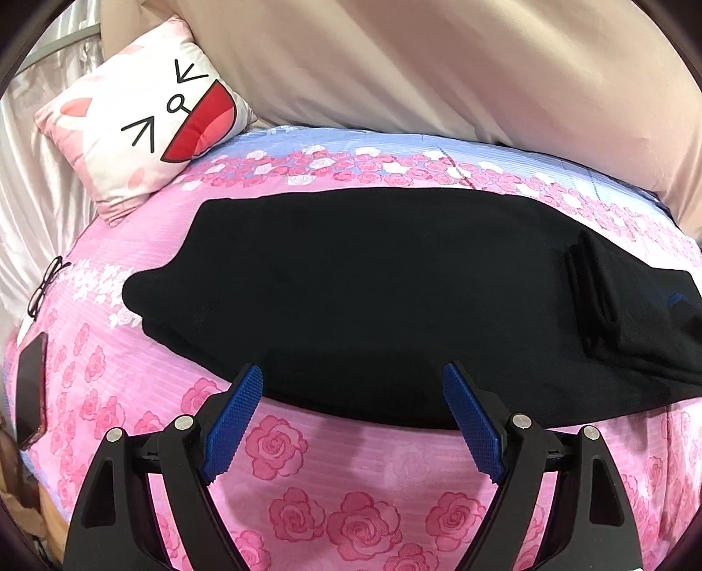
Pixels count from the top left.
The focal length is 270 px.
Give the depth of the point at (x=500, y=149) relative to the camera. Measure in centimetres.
37.4 cm

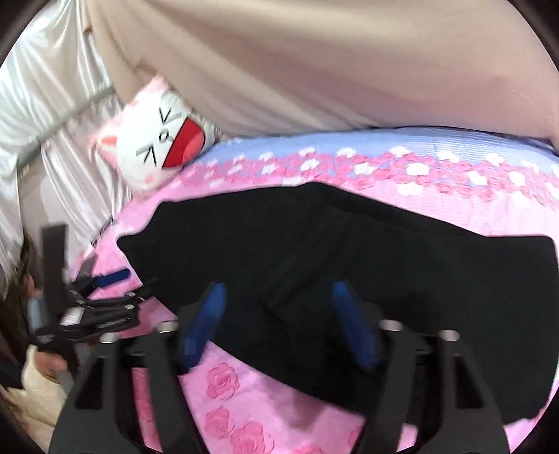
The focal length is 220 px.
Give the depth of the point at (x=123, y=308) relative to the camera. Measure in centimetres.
16.1 cm

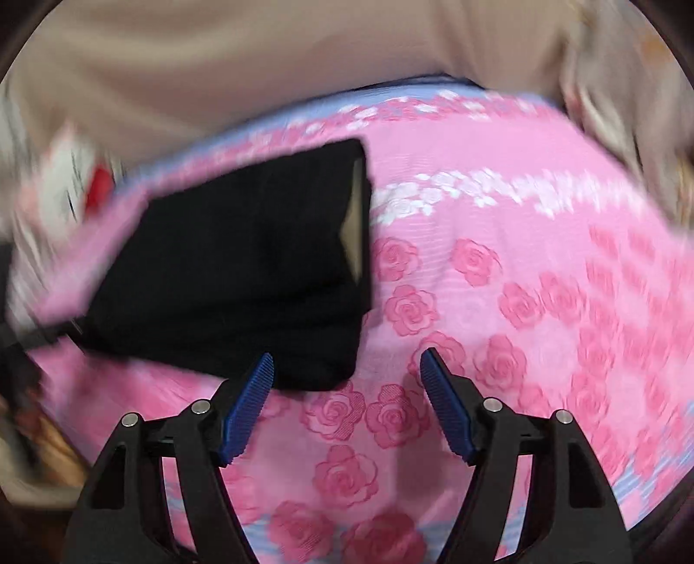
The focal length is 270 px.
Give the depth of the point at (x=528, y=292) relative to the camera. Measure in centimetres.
12.7 cm

